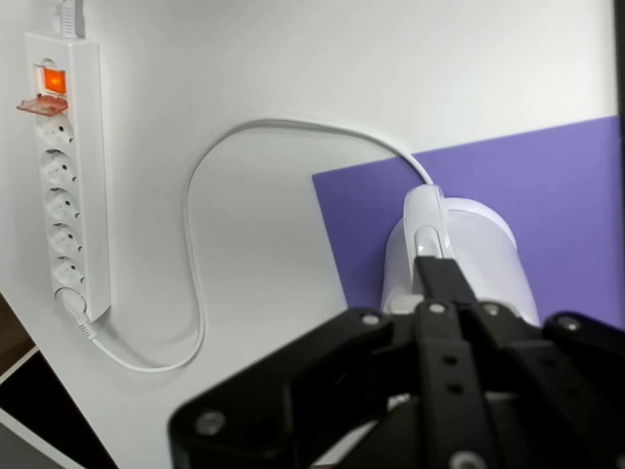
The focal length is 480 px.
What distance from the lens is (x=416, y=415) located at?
0.089 meters

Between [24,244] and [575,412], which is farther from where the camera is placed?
[24,244]

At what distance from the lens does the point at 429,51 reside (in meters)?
0.422

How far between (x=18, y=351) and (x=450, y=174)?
3.976ft

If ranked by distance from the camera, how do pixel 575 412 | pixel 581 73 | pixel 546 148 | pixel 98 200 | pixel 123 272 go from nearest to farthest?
pixel 575 412 → pixel 581 73 → pixel 546 148 → pixel 98 200 → pixel 123 272

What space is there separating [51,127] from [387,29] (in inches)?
13.52

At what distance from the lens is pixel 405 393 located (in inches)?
4.98

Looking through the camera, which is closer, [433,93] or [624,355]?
[624,355]

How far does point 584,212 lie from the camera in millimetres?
446

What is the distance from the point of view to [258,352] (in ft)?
2.010

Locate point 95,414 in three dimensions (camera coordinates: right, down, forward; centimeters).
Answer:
(-31.7, 26.5, 73.1)

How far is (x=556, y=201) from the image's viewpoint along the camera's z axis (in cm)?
44.8

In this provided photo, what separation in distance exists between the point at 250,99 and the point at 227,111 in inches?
1.08

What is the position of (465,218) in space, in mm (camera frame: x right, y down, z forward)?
(142, -15, 430)

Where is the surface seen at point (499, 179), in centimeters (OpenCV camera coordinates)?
(18.2, -5.4, 45.2)

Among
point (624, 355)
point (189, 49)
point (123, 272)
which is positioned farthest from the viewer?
point (123, 272)

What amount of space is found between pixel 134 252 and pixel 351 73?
1.095 ft

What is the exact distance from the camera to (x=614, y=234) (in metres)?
0.448

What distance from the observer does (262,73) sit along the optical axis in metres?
0.466

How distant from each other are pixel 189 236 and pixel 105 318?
186 mm

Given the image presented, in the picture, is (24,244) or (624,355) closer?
(624,355)

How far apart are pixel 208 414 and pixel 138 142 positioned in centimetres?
48.6

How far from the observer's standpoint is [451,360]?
0.315ft
